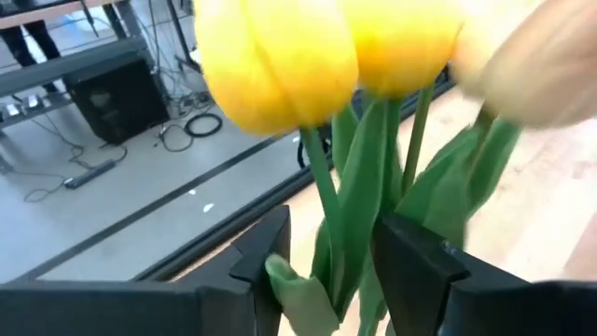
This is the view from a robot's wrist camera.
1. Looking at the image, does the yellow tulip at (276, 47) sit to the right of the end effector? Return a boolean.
false
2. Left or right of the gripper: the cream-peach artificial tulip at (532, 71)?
right
